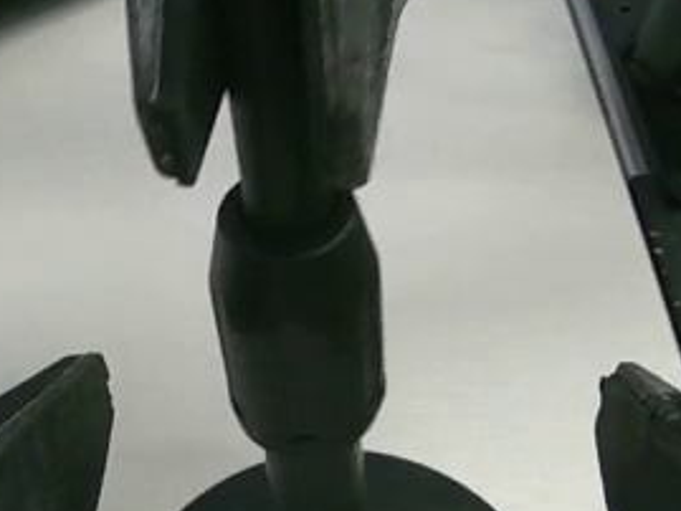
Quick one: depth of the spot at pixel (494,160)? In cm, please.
49.0
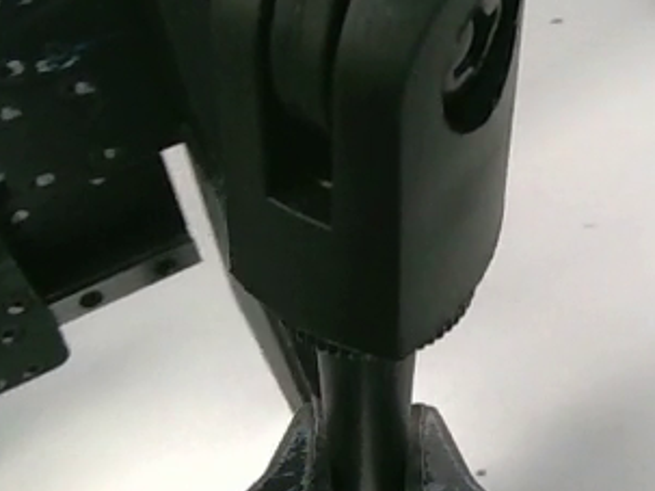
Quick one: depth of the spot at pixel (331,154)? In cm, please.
8.2
